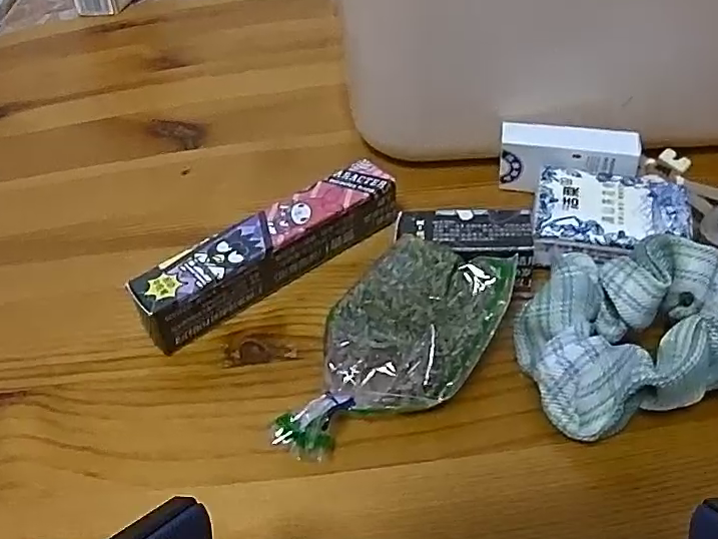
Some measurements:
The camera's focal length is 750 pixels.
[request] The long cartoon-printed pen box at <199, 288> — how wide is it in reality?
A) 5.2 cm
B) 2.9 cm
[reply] B
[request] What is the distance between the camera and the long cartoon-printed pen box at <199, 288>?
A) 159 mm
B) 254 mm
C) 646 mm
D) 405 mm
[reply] B
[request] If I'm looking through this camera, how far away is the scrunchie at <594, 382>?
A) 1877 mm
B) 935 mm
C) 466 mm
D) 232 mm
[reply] D
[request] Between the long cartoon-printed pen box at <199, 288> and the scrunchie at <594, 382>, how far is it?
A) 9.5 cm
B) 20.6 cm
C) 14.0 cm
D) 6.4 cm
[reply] C
